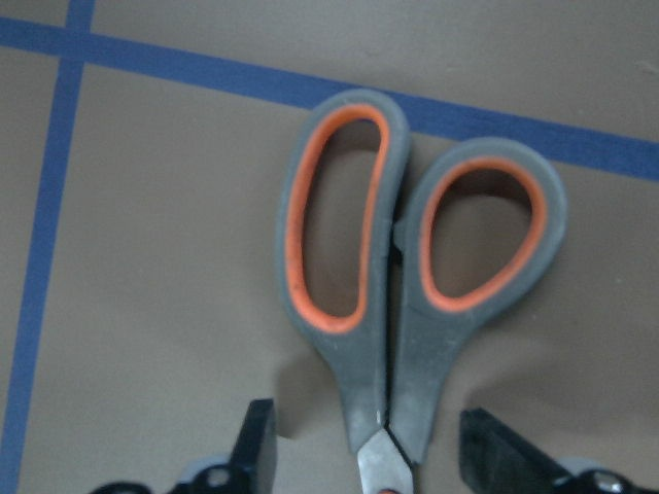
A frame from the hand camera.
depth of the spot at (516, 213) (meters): 0.133
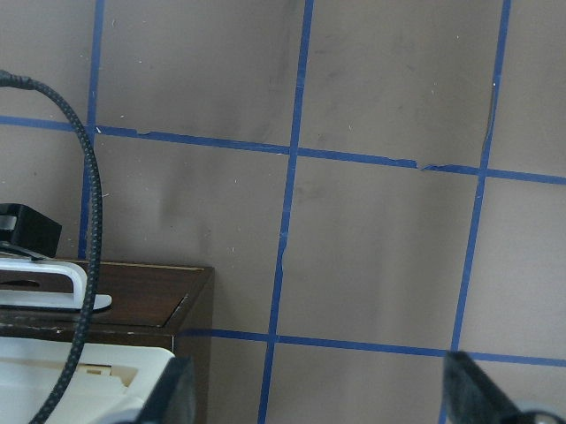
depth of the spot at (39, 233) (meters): 0.318
